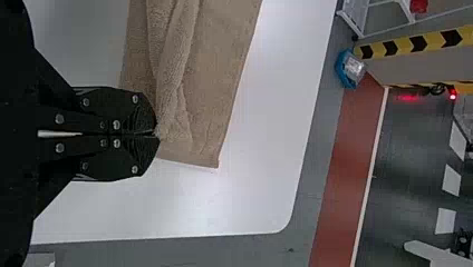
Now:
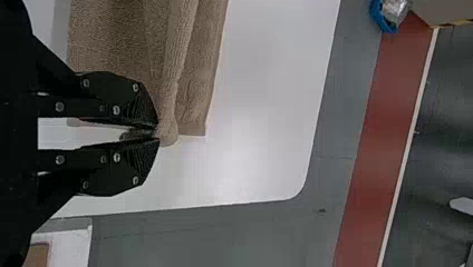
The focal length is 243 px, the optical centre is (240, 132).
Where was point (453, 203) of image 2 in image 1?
[407, 245]
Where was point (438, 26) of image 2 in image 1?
[388, 86]
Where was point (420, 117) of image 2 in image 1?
[376, 162]
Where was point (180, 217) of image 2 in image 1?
[150, 254]
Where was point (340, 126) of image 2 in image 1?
[309, 167]
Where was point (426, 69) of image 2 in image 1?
[380, 121]
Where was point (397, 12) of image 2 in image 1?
[356, 72]
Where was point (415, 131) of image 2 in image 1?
[373, 176]
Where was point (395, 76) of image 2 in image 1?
[355, 125]
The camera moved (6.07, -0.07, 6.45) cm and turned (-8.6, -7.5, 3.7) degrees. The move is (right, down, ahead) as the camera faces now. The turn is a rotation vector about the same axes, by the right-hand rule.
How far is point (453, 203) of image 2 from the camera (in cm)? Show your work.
Same point in image 1: (407, 245)
Lens distortion: small
Corrected for the turn = (407, 245) rotated by (8.6, 7.5, -3.7) degrees = (454, 200)
Parallax in y = 200 - 203 = -3 px, too small to triangulate
Estimated depth ≈ 343.9 cm
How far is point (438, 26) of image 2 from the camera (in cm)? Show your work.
Same point in image 1: (388, 86)
Lens distortion: small
Corrected for the turn = (388, 86) rotated by (8.6, 7.5, -3.7) degrees = (439, 28)
Parallax in y = 28 - 26 = 2 px, too small to triangulate
Estimated depth ≈ 221.7 cm
